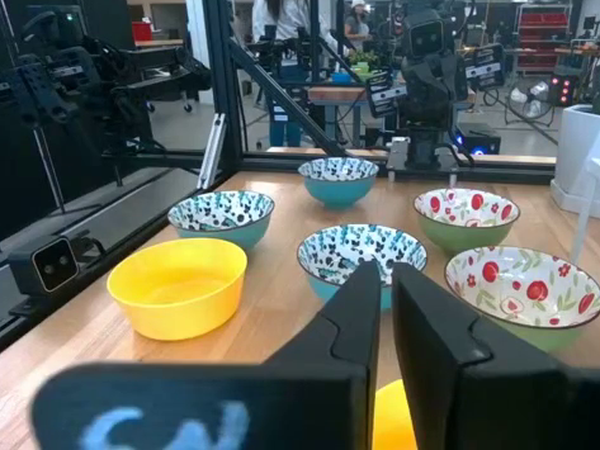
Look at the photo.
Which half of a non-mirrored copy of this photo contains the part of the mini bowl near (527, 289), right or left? right
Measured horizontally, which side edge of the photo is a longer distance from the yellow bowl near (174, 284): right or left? right
